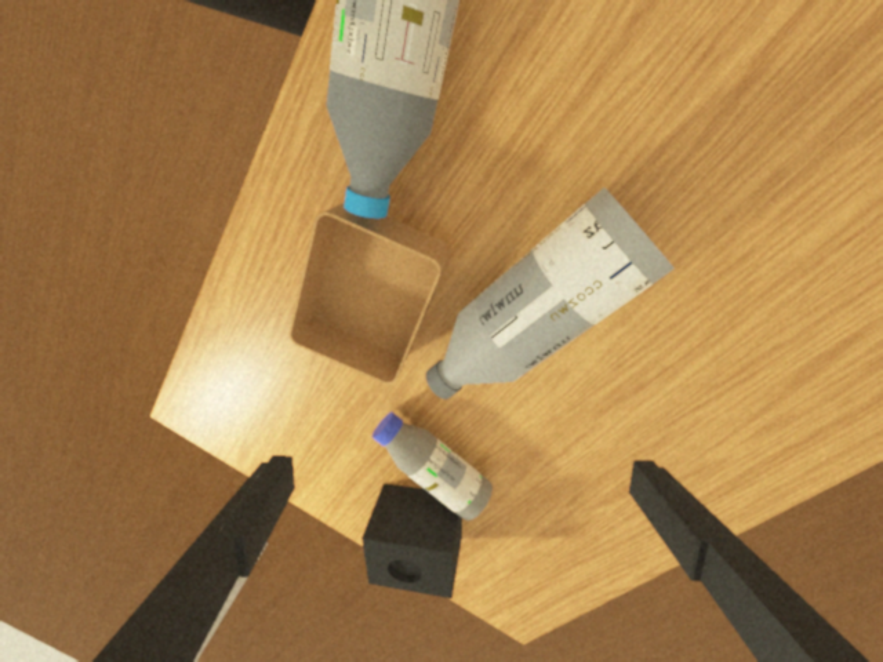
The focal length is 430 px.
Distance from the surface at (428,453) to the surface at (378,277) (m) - 0.166 m
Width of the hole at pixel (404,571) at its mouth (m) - 0.036 m
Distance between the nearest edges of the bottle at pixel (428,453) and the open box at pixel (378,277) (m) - 0.052 m
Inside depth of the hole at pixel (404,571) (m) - 0.008 m
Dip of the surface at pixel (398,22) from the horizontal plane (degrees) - 19°
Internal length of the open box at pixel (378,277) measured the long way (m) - 0.114 m
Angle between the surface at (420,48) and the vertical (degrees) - 45°
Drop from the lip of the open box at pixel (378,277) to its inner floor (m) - 0.042 m
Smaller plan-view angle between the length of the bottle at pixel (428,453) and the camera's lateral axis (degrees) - 41°
